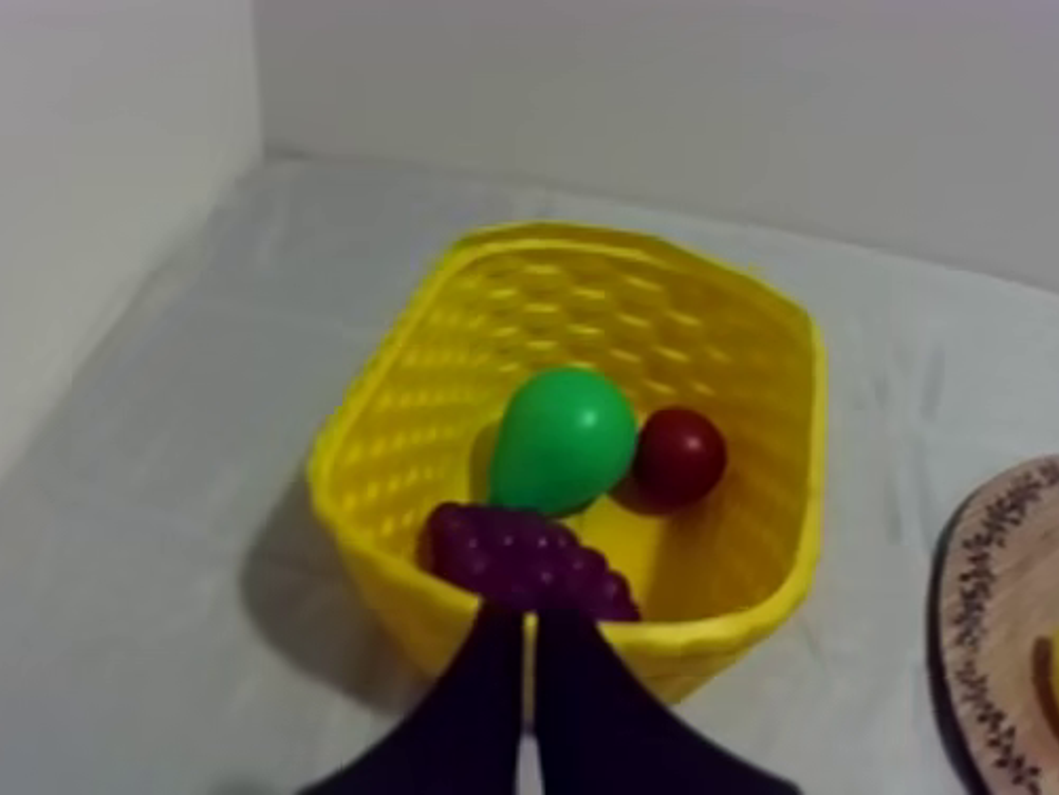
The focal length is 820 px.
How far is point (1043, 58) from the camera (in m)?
0.484
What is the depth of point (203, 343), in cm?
51.6
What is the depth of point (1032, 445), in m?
0.459
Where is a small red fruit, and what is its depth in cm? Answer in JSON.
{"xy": [679, 455], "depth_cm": 40.7}
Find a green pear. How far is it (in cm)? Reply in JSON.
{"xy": [563, 438], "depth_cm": 39.8}
